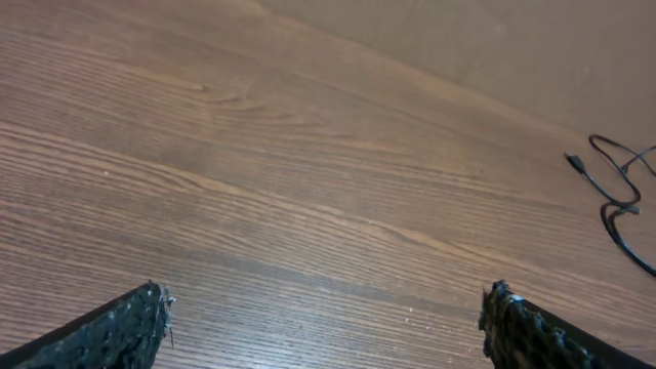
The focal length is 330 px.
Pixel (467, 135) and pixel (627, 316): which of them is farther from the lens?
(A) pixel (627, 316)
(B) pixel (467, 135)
B
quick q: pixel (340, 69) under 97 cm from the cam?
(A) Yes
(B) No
A
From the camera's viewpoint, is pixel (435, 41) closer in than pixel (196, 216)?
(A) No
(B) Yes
A
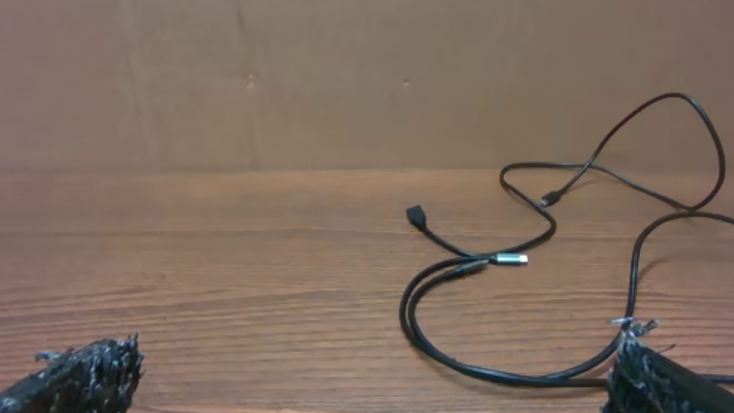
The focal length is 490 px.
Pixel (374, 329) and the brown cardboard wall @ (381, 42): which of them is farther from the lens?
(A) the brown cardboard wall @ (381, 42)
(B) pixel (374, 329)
A
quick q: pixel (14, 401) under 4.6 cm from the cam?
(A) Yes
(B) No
B
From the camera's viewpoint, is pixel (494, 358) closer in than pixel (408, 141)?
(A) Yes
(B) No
A
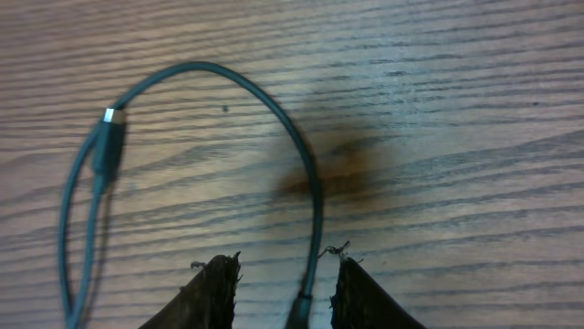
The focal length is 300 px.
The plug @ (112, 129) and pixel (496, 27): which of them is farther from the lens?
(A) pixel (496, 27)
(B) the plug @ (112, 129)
B
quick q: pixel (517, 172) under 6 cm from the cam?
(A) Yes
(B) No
B
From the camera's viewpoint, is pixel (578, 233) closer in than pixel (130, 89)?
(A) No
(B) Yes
B
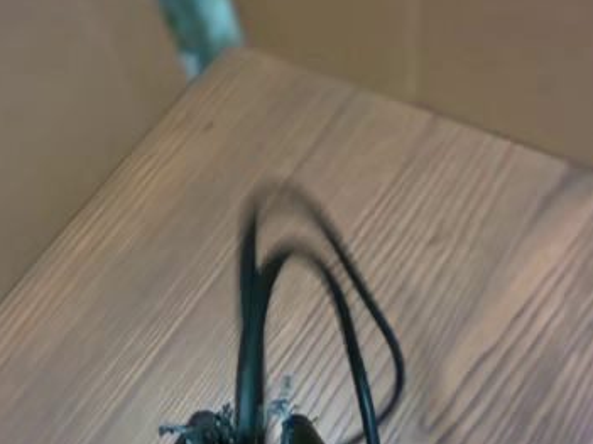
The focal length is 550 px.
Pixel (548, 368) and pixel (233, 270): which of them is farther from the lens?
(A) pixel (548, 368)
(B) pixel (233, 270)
B
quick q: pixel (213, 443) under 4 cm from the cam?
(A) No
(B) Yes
A
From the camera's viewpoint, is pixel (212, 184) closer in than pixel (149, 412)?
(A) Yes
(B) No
B
